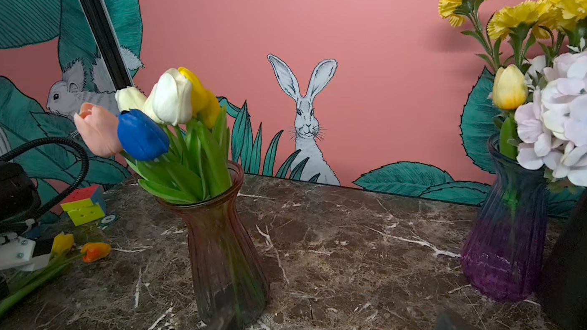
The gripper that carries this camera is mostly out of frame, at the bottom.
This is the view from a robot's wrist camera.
Could you work out how far sideways the hand has to go to line up with the bloom at <96, 122>? Tell me briefly.

It comes to 20.5 centimeters to the left.

Could you work out how far sideways the hand has to go to line up with the purple vase at <502, 249>? Tell me briefly.

It comes to 23.7 centimeters to the right.

Could you work out how far sideways the hand has to go to line up with the yellow tulip at <508, 82>? Tell me briefly.

It comes to 18.7 centimeters to the right.

How far must I push the gripper forward so the fingertips line up with the yellow tulip at <508, 82>? Tell me briefly.

Around 24.5 centimeters forward.

How far in front of the end effector tip, along its axis, is the purple vase at <502, 249>? Tell me briefly.

24.2 centimeters in the pointing direction.

Estimate the vertical offset, in the gripper's frame, from the end-effector axis to the yellow tulip at <508, 82>. Tell me briefly.

2.4 centimeters up.

Compute the up-down displacement of the bloom at <96, 122> from the gripper's pointing axis in the tool frame. Tell me briefly.

Move 0.9 centimeters up.

Estimate how much forward motion is left before the fingertips come level with the bloom at <96, 122>. Tell me briefly.

It's 16.4 centimeters.

